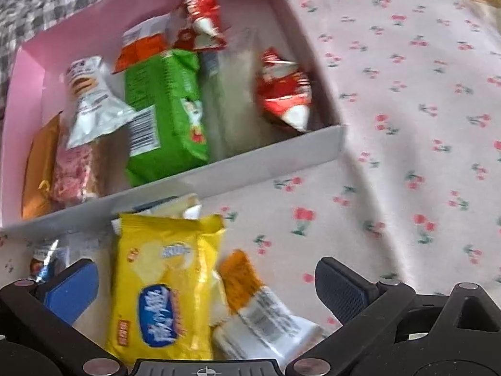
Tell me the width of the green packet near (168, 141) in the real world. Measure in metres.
Around 0.047 m.
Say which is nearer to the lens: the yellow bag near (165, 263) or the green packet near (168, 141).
The yellow bag.
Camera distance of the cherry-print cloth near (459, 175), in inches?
Around 7.4 in.
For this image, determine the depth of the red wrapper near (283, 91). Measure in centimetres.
Around 21.1 cm.
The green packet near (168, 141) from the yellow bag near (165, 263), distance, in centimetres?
Around 7.4 cm.
